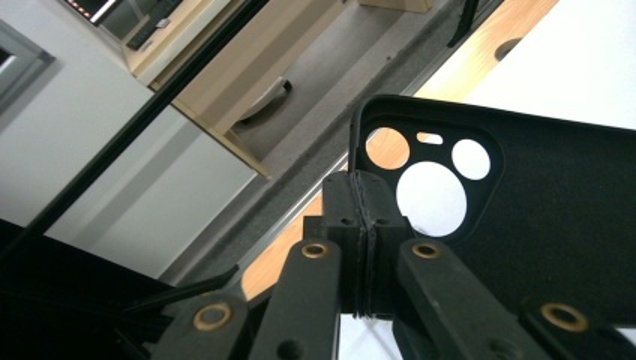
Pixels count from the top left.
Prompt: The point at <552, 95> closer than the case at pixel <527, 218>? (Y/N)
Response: N

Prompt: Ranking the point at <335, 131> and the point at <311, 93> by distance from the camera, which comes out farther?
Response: point at <311, 93>

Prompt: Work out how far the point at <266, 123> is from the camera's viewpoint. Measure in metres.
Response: 1.90

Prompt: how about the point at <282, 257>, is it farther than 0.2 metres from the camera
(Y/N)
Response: Y

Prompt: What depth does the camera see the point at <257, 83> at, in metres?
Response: 1.39

